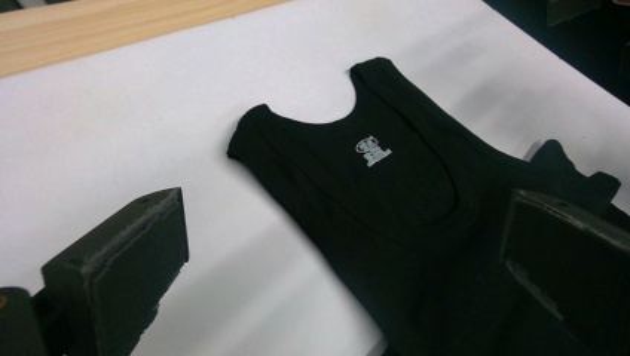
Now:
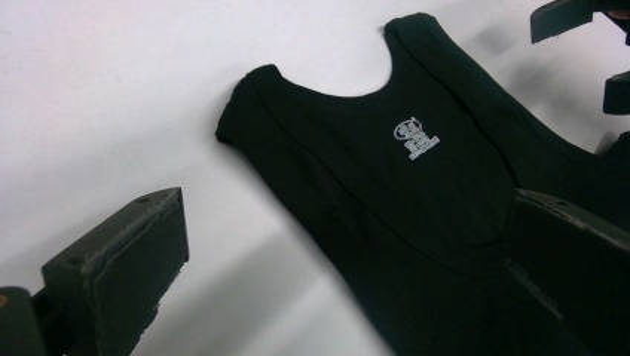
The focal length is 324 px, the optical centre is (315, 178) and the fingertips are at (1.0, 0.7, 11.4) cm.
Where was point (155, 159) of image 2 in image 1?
[185, 172]
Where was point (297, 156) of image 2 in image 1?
[284, 167]
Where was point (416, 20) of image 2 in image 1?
[375, 63]
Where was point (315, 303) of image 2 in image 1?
[302, 275]
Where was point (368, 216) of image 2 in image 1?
[336, 208]
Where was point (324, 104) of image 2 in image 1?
[303, 130]
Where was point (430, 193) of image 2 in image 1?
[382, 190]
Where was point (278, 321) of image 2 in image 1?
[270, 295]
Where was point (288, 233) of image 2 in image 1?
[281, 222]
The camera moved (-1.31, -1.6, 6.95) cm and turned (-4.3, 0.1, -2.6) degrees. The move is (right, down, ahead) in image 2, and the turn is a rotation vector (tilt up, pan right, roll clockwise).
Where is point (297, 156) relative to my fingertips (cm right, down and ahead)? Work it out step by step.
Same point in image 1: (284, 167)
Lens distortion: small
With the camera's turn undone = (284, 167) rotated by (4.3, -0.1, 2.6) degrees = (284, 141)
Parallax in y = 141 - 156 = -15 px
Pixels from centre = 141 - 178 = -37 px
Depth = (focal length * move down - pixels from centre * move ahead) / parallax = (324 * (-1.6) - (-37) * 6.95) / (-15) = (-518.4 - (-257.15)) / (-15) = -261.25 / (-15) = 17.4 cm
Right of the camera = (x - centre x) * depth / focal length = (297 - 315) * 17.4 / 324 = -1.0 cm
Down from the camera = (y - centre y) * depth / focal length = (156 - 178) * 17.4 / 324 = -1.2 cm
From the fingertips = (right, down, depth) - fingertips = (-1.0, -1.2, 17.4) - (1.0, 0.7, 11.4) = (-2.0, -1.9, 6.0) cm
Would the fingertips close on that exact spot? no
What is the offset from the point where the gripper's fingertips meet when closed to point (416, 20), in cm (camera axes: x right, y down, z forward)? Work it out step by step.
Same point in image 1: (375, 63)
Lens distortion: small
With the camera's turn undone = (375, 63) rotated by (4.3, -0.1, 2.6) degrees = (382, 38)
Parallax in x = 382 - 416 = -34 px
Pixels from centre = 382 - 315 = 67 px
Depth = (focal length * move right - pixels from centre * move ahead) / parallax = (324 * (-1.31) - 67 * 6.95) / (-34) = (-424.44 - 465.65) / (-34) = -890.09 / (-34) = 26.2 cm
Right of the camera ~ 8.3 cm
Down from the camera ~ -13.0 cm
From the fingertips = (right, down, depth) - fingertips = (8.3, -13.0, 26.2) - (1.0, 0.7, 11.4) = (7.3, -13.7, 14.8) cm
Would the fingertips close on that exact spot? no
